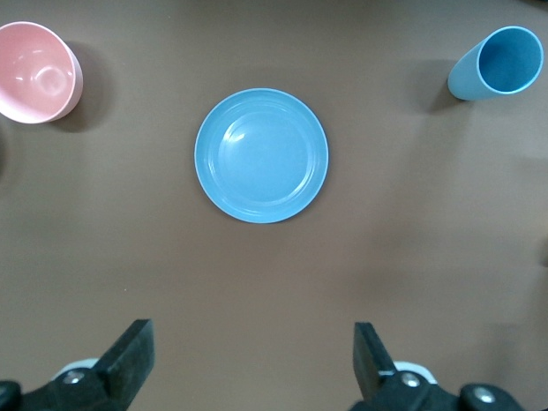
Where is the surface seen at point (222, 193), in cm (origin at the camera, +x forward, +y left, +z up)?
(53.3, 7.9, 1.9)

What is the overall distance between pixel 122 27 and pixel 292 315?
523 millimetres

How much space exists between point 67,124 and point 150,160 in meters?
0.141

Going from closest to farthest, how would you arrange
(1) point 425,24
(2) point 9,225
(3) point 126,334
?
(3) point 126,334 → (1) point 425,24 → (2) point 9,225

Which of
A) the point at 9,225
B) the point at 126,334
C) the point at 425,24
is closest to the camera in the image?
the point at 126,334

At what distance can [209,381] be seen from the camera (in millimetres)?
581

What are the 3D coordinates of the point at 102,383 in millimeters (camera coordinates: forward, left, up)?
(111, 56, -58)

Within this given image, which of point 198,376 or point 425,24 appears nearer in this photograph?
point 425,24

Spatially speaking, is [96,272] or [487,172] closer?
[487,172]

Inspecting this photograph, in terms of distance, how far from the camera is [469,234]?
21.06 inches

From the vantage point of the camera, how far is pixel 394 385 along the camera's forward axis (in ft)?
0.331

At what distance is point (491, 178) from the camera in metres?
0.523

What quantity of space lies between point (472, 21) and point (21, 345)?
0.893 metres

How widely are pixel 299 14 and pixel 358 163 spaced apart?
24.0cm

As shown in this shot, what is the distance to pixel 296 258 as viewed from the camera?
550 mm

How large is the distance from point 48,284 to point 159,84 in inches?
14.92

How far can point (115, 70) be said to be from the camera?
1.723ft

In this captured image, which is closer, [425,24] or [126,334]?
[126,334]

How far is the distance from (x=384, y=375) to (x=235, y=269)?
458 mm

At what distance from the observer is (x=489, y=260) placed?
0.539 metres

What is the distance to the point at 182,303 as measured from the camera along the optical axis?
1.856 ft

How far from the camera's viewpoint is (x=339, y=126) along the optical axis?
52.3 centimetres

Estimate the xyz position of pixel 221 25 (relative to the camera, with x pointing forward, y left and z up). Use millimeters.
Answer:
(512, 80, 271)
